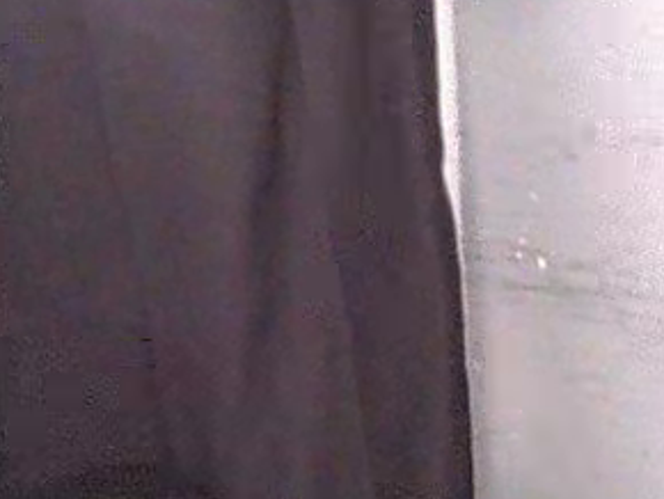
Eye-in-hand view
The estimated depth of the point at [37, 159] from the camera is 762 mm.
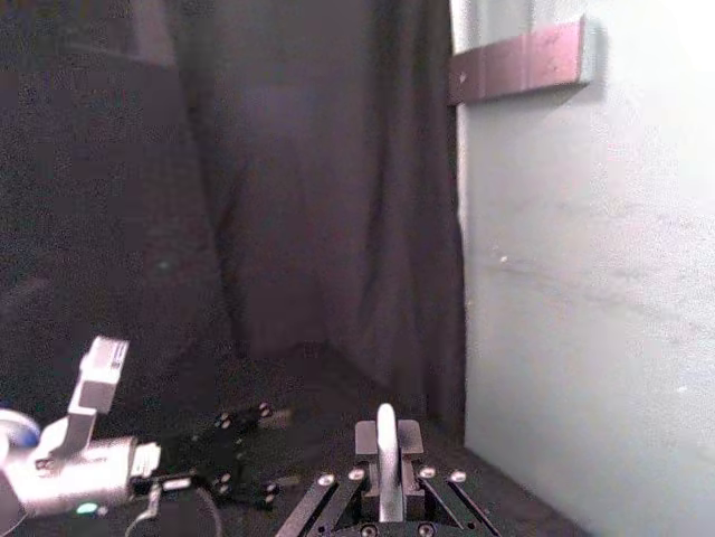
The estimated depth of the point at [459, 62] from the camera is 782 mm.
